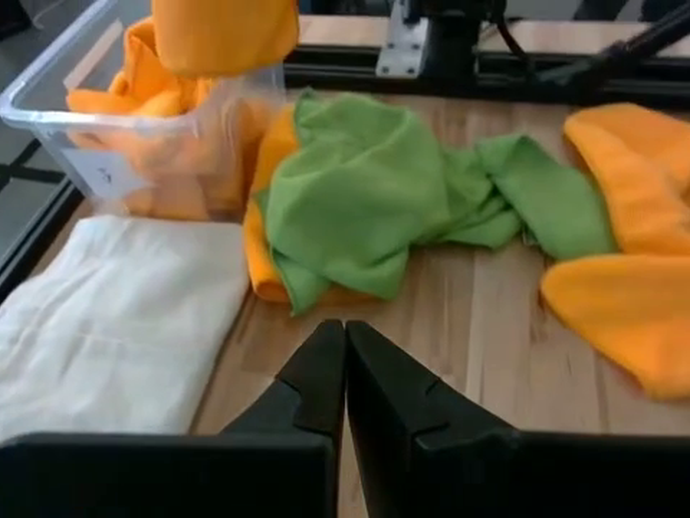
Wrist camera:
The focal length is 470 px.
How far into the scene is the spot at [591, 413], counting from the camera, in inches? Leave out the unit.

13.2

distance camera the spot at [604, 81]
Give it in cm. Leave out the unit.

52.4

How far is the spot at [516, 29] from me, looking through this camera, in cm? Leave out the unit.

64.4

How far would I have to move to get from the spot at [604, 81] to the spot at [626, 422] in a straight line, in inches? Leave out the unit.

14.5

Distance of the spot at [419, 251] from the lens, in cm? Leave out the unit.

42.7

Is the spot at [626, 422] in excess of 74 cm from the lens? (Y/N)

N

